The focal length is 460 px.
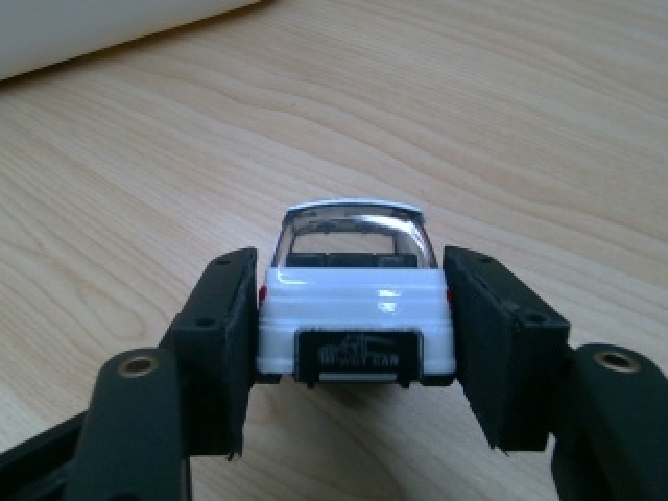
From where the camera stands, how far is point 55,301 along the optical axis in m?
0.15

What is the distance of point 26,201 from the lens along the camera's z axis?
6.73 inches

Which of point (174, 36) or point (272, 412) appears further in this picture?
point (174, 36)

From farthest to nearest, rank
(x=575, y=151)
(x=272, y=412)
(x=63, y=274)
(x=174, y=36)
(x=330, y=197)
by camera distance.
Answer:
(x=174, y=36), (x=575, y=151), (x=330, y=197), (x=63, y=274), (x=272, y=412)

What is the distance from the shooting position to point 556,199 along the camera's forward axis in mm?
187

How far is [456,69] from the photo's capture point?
234 mm

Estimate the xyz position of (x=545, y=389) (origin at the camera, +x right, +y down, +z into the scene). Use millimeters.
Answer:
(34, 22, 74)

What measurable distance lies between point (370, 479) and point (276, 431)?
2.9 cm

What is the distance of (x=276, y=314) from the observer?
0.09 m

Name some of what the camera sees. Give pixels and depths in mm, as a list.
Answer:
- small white toy car (358, 314): 84 mm

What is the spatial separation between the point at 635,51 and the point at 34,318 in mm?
311

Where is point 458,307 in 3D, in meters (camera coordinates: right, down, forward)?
(0.025, 0.012, 0.093)

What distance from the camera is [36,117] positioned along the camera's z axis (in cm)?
19.8

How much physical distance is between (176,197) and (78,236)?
0.126ft

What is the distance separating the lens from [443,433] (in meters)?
0.13

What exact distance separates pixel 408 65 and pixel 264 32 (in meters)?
0.08

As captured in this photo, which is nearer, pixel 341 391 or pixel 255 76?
pixel 341 391

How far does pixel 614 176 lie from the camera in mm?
195
